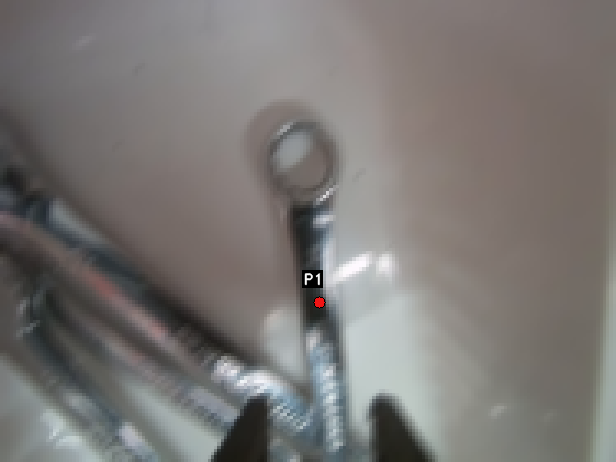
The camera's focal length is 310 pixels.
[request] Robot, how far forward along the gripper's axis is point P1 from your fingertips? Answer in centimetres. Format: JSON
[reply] {"value_cm": 2.2}
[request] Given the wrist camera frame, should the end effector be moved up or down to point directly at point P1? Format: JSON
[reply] {"value": "up"}
